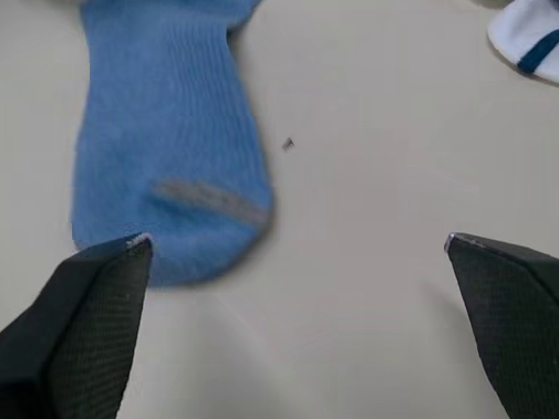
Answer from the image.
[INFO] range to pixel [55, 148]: 18.7 cm
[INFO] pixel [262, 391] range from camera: 11.8 cm
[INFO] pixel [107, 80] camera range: 20.2 cm
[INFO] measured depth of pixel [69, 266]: 7.4 cm
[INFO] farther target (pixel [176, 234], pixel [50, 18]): pixel [50, 18]
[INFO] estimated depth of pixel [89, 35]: 23.5 cm
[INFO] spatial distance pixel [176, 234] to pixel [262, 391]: 5.9 cm
